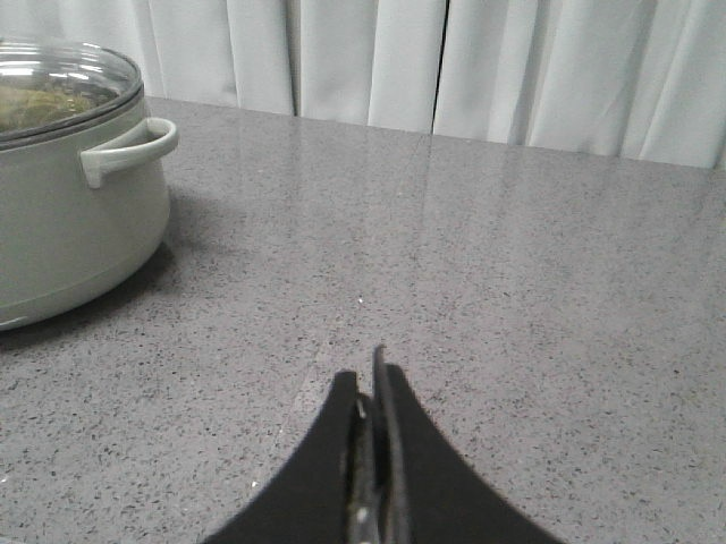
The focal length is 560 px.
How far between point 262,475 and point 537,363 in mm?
198

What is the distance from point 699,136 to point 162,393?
2.247ft

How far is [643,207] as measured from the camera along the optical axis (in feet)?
1.989

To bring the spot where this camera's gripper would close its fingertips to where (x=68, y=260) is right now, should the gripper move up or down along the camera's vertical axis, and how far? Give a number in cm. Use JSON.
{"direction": "up", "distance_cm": 3.1}

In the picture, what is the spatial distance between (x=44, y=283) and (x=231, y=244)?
0.166 meters

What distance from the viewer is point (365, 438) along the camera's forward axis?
9.4cm

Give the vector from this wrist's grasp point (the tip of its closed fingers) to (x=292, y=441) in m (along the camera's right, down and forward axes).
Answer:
(-0.041, 0.072, 0.202)

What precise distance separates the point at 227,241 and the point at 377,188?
18.9cm

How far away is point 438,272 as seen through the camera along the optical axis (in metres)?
0.476

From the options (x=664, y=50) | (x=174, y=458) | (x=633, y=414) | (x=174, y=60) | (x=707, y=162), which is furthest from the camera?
(x=174, y=60)

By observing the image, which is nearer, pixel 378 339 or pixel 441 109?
pixel 378 339

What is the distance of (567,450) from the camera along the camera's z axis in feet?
1.061

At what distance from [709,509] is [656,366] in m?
0.112

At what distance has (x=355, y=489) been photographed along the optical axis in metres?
0.078

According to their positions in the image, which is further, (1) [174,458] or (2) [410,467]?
(1) [174,458]

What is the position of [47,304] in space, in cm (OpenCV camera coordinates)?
(-20.4, 3.0, 36.9)

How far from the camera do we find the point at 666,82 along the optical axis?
67.2 cm

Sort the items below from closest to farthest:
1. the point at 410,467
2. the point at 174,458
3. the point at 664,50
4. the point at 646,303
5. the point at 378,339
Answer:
the point at 410,467 → the point at 174,458 → the point at 378,339 → the point at 646,303 → the point at 664,50

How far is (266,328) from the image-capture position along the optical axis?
0.401 m

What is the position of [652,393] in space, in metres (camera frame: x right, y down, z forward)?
(0.190, 0.087, 0.365)

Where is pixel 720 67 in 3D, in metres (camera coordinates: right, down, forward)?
(0.417, -0.221, 0.650)

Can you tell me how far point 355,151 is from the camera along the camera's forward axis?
2.315ft

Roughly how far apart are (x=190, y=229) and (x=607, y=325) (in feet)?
1.193

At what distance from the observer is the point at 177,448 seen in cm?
31.1

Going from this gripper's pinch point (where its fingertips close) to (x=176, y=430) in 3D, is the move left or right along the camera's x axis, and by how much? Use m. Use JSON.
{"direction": "left", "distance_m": 0.108}

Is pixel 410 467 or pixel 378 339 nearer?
pixel 410 467

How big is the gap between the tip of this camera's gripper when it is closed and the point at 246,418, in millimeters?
234
